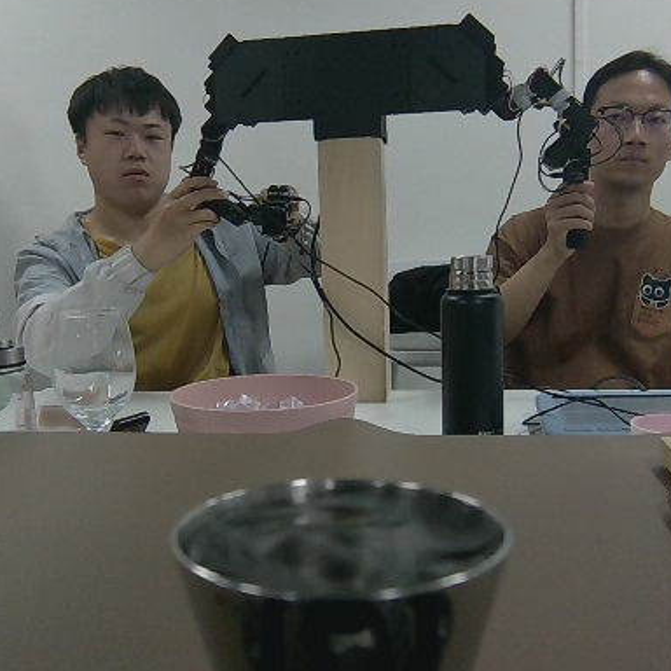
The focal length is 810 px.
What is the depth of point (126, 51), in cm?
252.8
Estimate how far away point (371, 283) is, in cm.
121.5
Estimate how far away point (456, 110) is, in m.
1.161
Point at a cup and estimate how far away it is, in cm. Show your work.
Position in the image: (341, 594)
Opposite edges: (194, 611), (488, 611)
Size in the image = 488 - 194 = 294 px
Physical size ≈ 5.2 cm
Depth = focal length × physical size / size in the image = 810 × 5.2 / 294 = 14.3 cm
